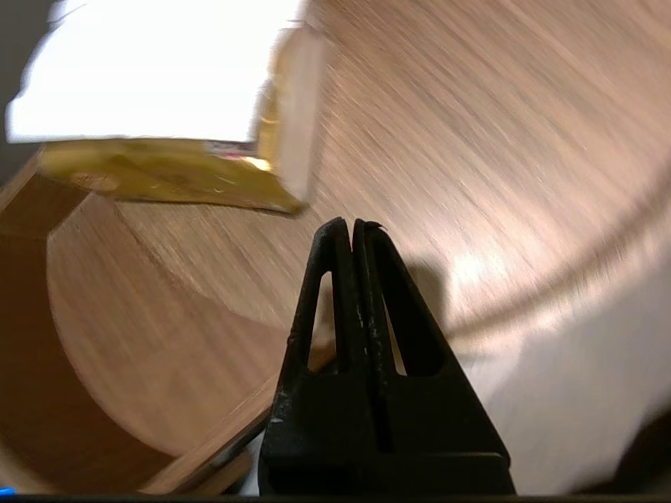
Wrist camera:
Judge whether the tabletop at pixel column 485, row 140 lies more than 21in away from the camera.
[1] Yes
[2] No
2
Taking depth into account, what's the distance between pixel column 389, row 115 and the tabletop at pixel column 485, row 140?
[1] 2.1in
[2] 0.7in
[3] 0.4in
[4] 1.2in
1
distance from camera to pixel column 205, row 189?
[1] 9.8in
[2] 4.8in
[3] 20.2in
1
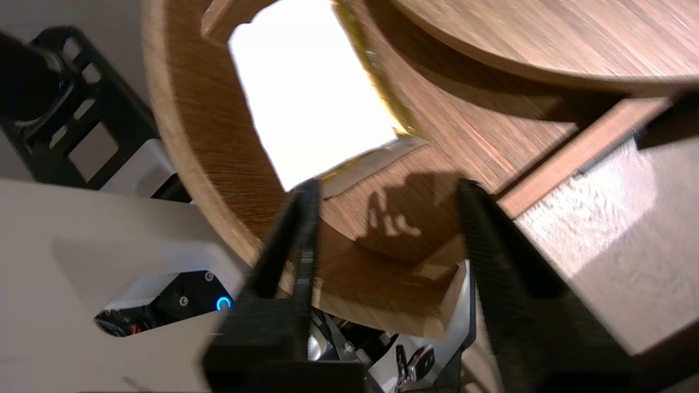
Judge whether pixel column 97, row 92 lies more than 40in away from the camera.
[1] No
[2] Yes
1
Taking depth into account, what's the distance between pixel column 169, row 40 and pixel column 505, row 57?
[1] 1.2in
[2] 4.9in
[3] 2.5in
[4] 9.7in
4
distance from camera to pixel column 603, row 37?
[1] 3.6in
[2] 6.2in
2
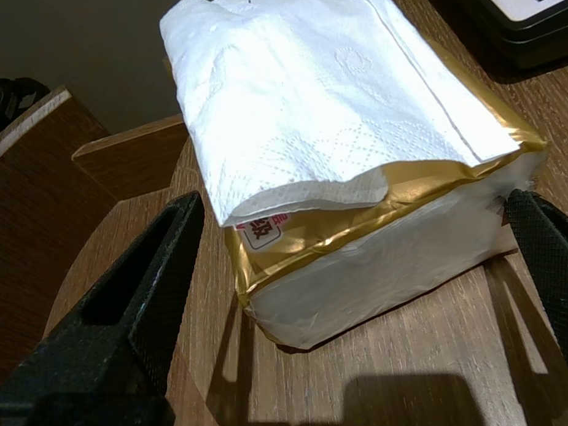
Judge whether pixel column 322, row 366 lies more than 3in away from the camera.
[1] Yes
[2] No
1
Taking depth into account, what's the distance between pixel column 193, row 339 and pixel column 141, row 318?
[1] 4.0in
[2] 2.3in
1
distance from camera to pixel column 138, row 147?
[1] 78.1in
[2] 43.6in
[3] 13.6in
[4] 24.4in
3
